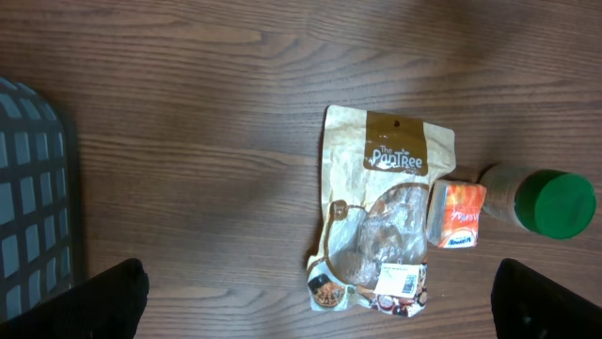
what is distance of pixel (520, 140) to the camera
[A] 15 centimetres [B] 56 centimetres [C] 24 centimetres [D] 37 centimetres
D
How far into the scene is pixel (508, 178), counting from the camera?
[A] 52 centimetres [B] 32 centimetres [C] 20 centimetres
B
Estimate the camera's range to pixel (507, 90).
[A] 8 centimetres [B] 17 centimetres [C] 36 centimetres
C
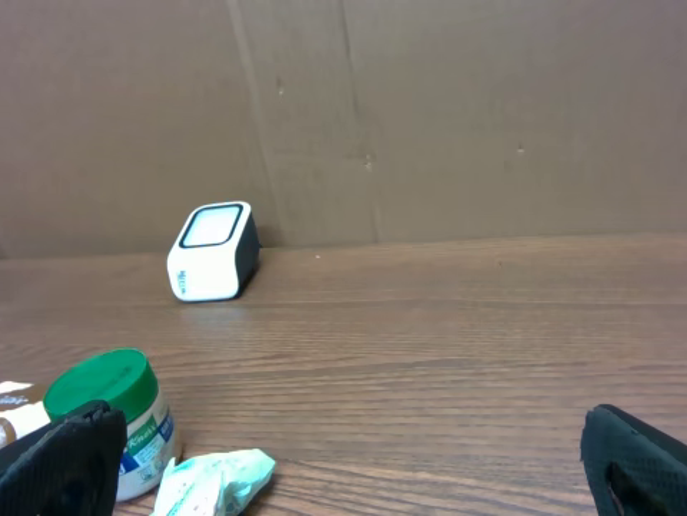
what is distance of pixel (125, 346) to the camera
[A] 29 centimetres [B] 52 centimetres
B
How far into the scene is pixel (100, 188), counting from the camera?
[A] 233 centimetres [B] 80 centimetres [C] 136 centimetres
B
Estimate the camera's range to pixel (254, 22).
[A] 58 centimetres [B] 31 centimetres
A
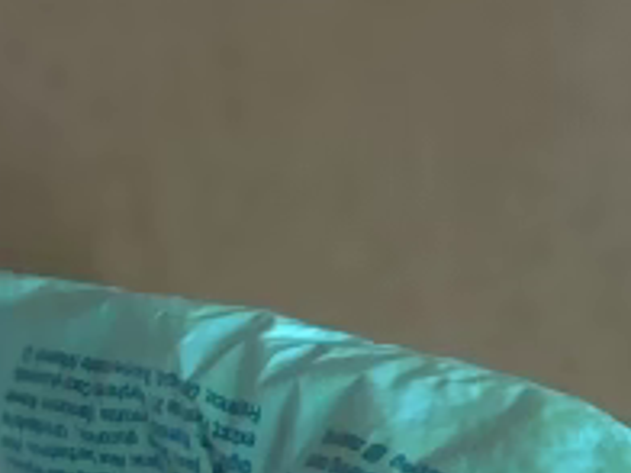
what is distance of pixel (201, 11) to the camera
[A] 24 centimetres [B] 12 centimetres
A
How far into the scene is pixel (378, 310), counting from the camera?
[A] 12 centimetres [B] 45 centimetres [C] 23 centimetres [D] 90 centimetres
C
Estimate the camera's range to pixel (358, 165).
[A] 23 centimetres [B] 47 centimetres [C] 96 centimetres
A
